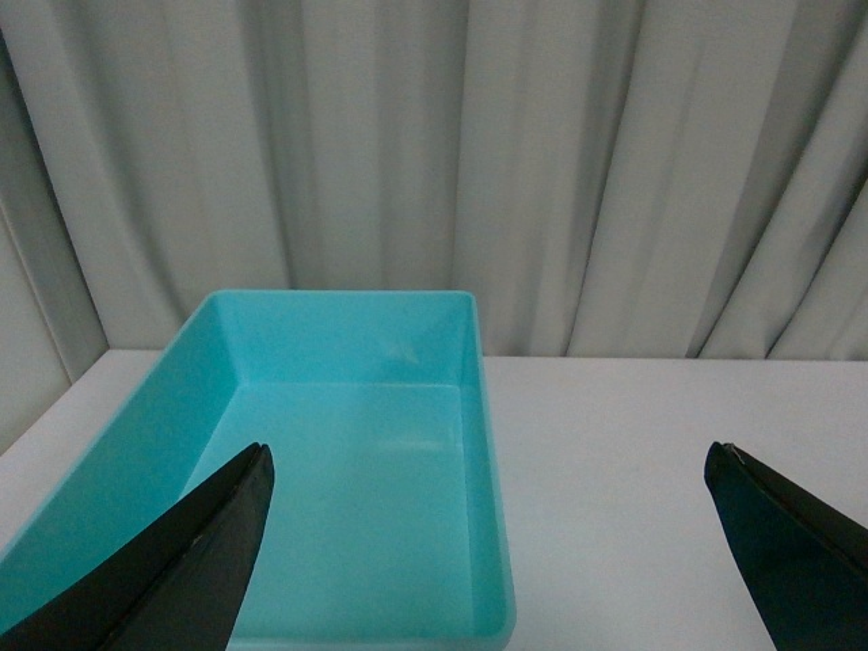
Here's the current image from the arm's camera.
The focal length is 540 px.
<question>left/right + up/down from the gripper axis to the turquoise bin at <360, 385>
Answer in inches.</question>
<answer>Left by 3.2 inches / down by 9.5 inches</answer>
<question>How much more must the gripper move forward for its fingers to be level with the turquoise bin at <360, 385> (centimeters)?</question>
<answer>35.8 centimeters</answer>
